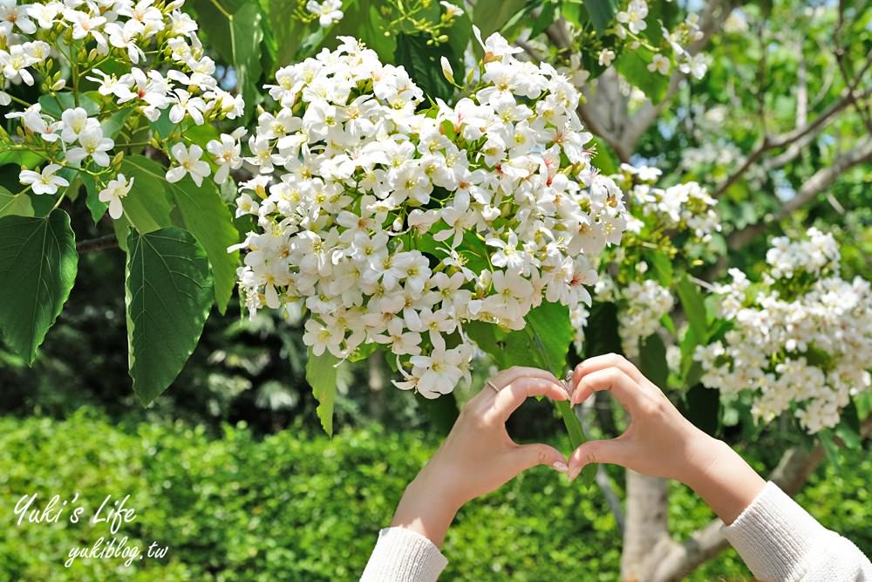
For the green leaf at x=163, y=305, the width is 6.2 cm.
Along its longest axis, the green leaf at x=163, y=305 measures 13.0 cm.
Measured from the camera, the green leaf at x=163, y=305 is 103.4 cm away.
